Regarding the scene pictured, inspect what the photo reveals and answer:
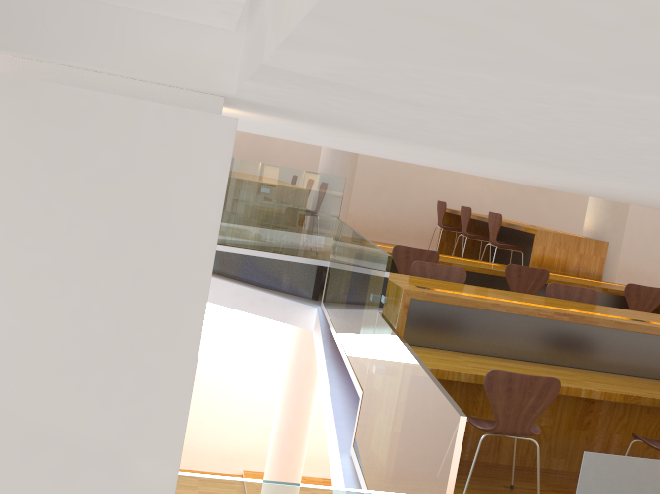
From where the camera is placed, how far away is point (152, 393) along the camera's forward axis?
1.27 m

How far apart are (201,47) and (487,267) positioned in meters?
6.54

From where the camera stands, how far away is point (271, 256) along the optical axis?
7854 mm

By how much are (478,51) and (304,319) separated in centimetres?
754

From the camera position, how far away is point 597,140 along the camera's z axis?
88 centimetres

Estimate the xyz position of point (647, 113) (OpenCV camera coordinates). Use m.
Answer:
(0.22, -0.09, 0.61)

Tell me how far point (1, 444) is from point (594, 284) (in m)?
7.09

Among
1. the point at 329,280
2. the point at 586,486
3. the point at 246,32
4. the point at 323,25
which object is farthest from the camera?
the point at 329,280

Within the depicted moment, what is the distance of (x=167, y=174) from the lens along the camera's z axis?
1.24 metres

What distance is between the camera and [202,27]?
3.89ft

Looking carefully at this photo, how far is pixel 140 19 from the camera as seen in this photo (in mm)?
1171

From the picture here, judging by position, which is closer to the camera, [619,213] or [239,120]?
[239,120]

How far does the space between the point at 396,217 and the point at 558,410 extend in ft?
22.7

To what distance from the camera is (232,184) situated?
7705mm

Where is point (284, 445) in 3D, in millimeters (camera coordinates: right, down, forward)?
(-508, 2233, 9959)

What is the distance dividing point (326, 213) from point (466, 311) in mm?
3161

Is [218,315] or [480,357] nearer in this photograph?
[480,357]

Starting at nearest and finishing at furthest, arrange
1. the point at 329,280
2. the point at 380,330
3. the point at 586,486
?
the point at 586,486, the point at 380,330, the point at 329,280

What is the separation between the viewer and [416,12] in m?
0.41

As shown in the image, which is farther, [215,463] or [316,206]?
[215,463]

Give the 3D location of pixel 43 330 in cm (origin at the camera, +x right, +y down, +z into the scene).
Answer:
(-39, 12, 124)

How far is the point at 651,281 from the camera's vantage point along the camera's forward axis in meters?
10.8

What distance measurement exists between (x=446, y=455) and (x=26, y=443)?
76.1 inches
